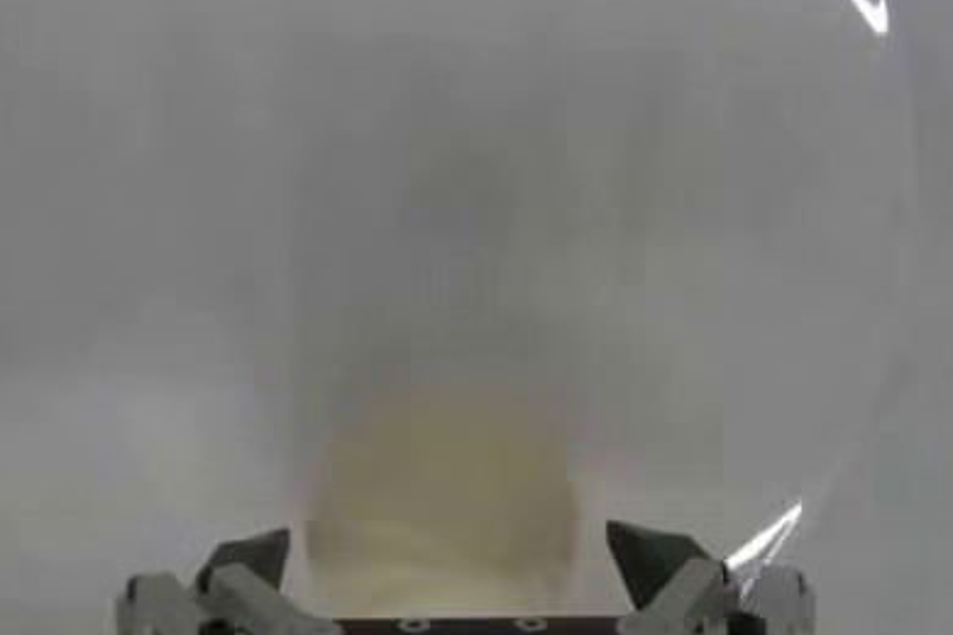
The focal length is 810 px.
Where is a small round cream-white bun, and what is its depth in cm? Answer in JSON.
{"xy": [436, 494], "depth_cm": 25.0}
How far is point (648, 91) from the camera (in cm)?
25.3
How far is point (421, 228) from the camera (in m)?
0.24
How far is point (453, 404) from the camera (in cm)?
24.9
